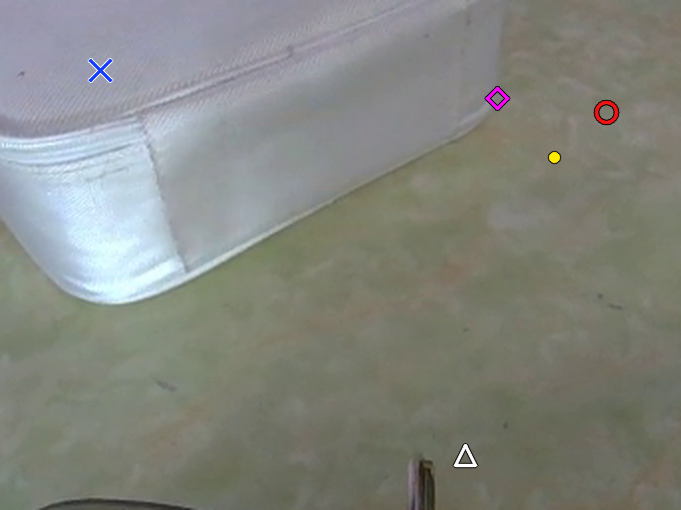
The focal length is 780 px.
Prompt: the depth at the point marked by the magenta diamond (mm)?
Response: 430 mm

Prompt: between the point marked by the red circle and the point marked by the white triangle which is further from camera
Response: the point marked by the red circle

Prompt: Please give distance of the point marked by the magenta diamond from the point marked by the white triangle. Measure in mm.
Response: 218 mm

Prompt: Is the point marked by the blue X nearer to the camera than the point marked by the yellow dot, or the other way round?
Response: the point marked by the blue X

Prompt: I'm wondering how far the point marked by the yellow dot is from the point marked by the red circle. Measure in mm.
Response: 50 mm

